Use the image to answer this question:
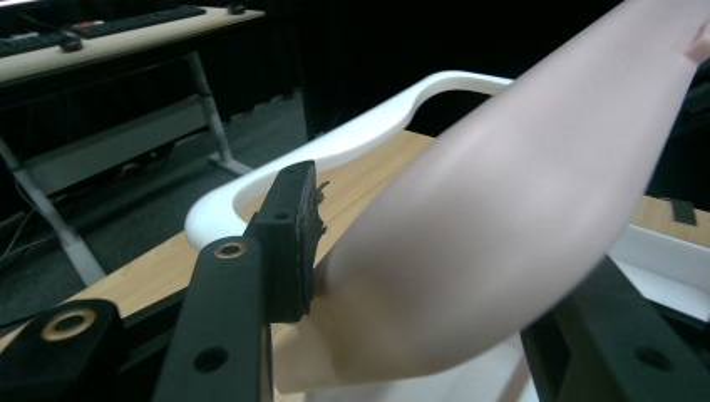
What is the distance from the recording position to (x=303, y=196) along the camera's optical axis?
3.99 inches

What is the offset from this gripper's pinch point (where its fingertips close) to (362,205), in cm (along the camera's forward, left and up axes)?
(38.3, -0.5, -1.0)

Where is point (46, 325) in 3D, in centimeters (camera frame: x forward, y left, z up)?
(6.2, 5.3, -2.1)

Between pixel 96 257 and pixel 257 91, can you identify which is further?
pixel 257 91

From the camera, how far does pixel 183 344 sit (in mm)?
56

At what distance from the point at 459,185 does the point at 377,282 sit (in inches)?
1.05

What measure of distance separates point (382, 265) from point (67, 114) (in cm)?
195.7

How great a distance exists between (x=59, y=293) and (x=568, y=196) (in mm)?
1699

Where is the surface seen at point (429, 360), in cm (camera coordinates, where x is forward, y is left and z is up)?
(7.4, -1.5, -3.3)

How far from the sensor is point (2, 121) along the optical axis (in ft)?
4.616

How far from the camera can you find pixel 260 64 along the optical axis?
2397 millimetres

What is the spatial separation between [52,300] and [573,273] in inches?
66.51

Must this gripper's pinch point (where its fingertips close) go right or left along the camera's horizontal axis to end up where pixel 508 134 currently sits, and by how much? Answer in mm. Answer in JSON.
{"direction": "right", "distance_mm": 24}

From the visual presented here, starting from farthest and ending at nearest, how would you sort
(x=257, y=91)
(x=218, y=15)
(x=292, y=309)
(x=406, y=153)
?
(x=257, y=91) > (x=218, y=15) > (x=406, y=153) > (x=292, y=309)

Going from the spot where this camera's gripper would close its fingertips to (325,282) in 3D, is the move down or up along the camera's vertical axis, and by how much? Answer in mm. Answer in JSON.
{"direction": "down", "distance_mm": 25}

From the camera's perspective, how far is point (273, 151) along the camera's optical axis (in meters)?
2.003

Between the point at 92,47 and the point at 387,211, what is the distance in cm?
134.3

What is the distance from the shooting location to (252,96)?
242.6 centimetres

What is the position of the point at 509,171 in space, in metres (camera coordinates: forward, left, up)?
(0.066, -0.028, 0.005)

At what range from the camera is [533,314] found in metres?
0.066

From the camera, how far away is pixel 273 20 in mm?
1310

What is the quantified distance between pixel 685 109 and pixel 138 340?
11.99 inches

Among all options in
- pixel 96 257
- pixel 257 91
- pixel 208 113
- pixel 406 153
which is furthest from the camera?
pixel 257 91

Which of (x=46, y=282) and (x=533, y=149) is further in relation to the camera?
(x=46, y=282)

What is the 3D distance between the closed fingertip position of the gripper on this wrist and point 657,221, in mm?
472

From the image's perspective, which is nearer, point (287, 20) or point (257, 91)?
point (287, 20)

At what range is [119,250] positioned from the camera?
4.798 feet
